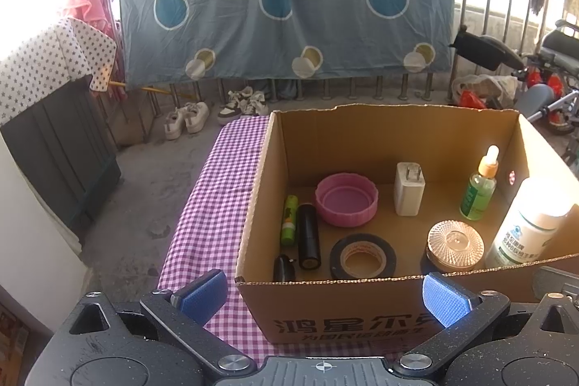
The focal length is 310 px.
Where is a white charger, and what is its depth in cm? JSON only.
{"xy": [409, 188], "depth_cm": 30.2}
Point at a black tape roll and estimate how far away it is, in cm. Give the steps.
Position in the image: (362, 257)
Endpoints: (329, 257), (395, 254)
Size in pixels = sqrt((395 - 329)^2 + (257 - 254)^2) = 66 px
Physical size ≈ 6.1 cm
Depth = focal length * physical size / size in pixels = 310 * 6.1 / 66 = 28.7 cm
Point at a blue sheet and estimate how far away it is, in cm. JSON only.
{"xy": [283, 1], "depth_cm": 115.0}
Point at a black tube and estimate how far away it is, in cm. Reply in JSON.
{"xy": [309, 237], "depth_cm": 28.8}
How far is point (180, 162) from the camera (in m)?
1.196
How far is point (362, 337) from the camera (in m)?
0.223
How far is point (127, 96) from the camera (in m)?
1.371
